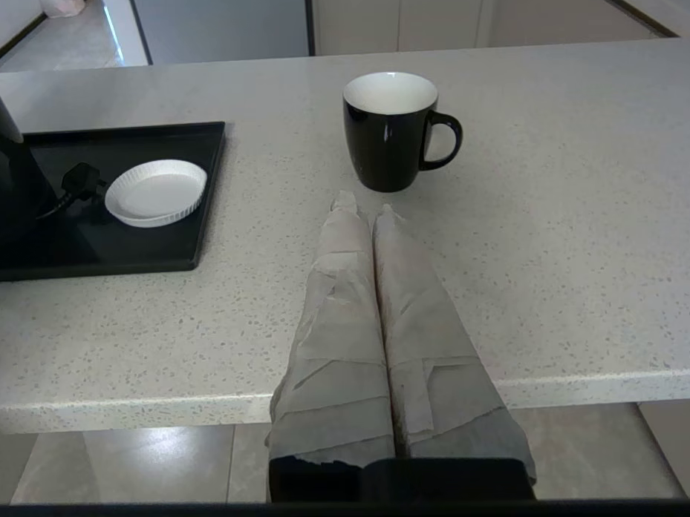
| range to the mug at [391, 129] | 43 centimetres |
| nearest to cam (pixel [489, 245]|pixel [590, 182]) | pixel [489, 245] |
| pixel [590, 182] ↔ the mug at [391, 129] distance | 22 centimetres |
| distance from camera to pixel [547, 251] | 42 centimetres |
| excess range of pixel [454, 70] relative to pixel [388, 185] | 21 centimetres |
